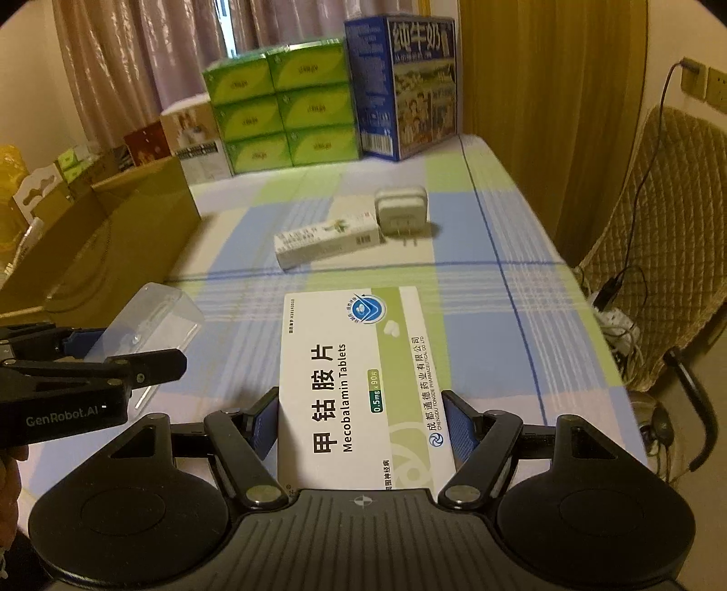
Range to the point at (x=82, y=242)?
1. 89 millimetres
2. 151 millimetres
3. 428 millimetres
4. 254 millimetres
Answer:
3. 428 millimetres
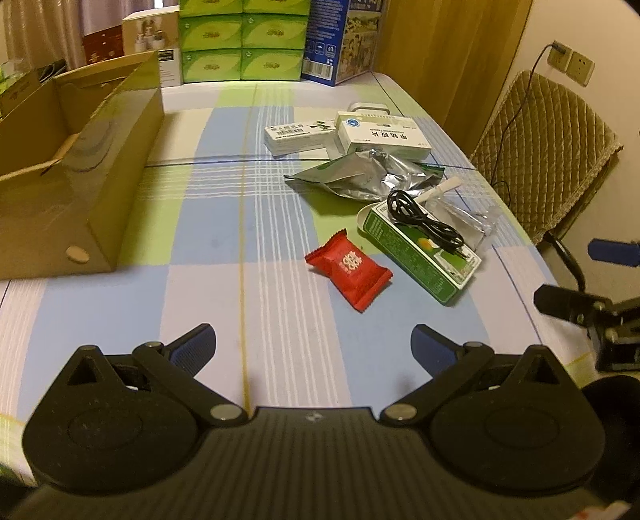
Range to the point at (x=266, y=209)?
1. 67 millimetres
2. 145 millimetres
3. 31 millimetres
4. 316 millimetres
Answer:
4. 316 millimetres
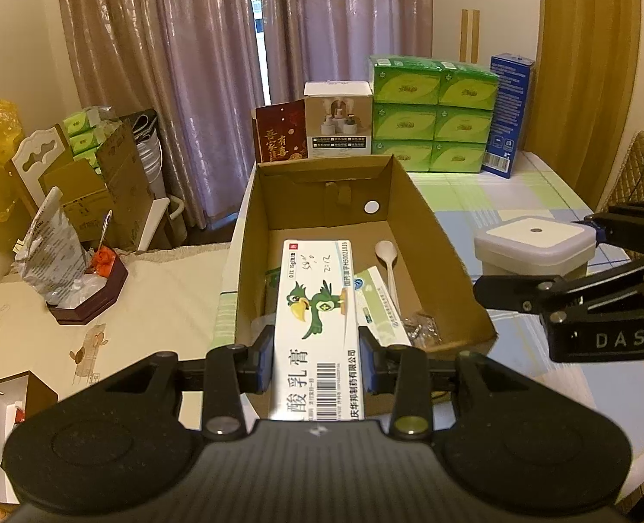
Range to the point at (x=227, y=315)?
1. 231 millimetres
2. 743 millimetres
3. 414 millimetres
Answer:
3. 414 millimetres
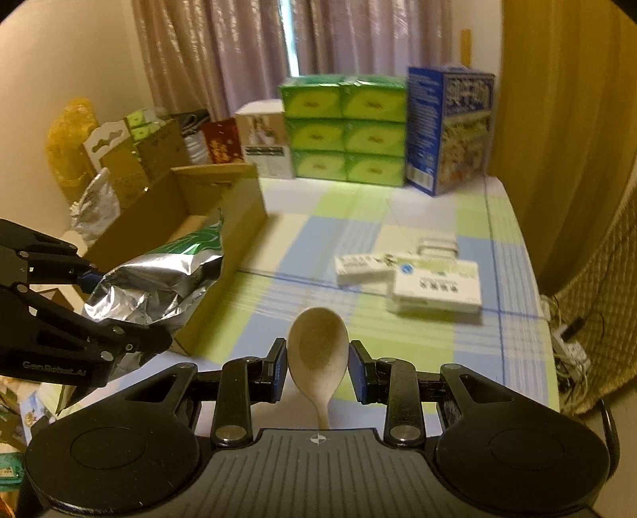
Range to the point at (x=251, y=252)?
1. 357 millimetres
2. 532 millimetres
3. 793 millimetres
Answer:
2. 532 millimetres
